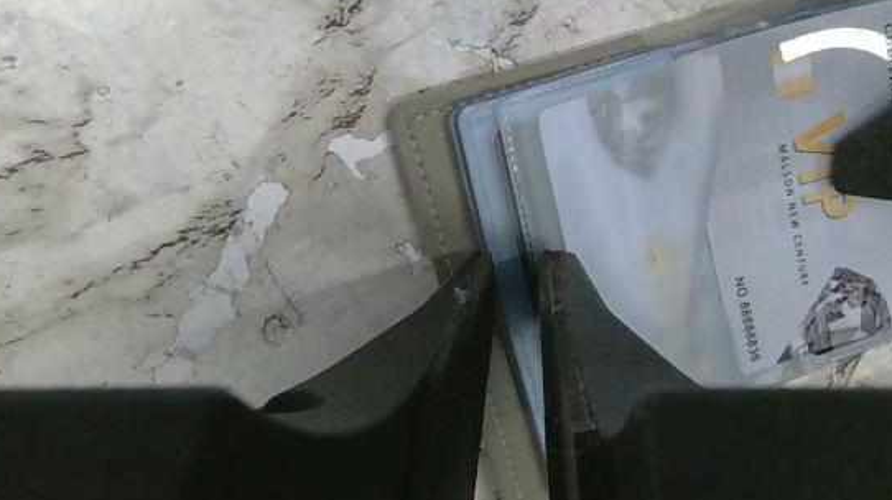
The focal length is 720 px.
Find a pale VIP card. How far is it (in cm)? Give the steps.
Location: (823, 252)
Opposite edges: (805, 22), (829, 350)
Size in the image = sqrt((829 - 805)^2 + (350 - 22)^2) = 329 px
Real size: about 8.3 cm
Depth = focal length * real size / size in the image = 720 * 8.3 / 329 = 18.2 cm
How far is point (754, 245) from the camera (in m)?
0.169
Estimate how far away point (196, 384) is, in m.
0.136
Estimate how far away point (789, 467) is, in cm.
3.2
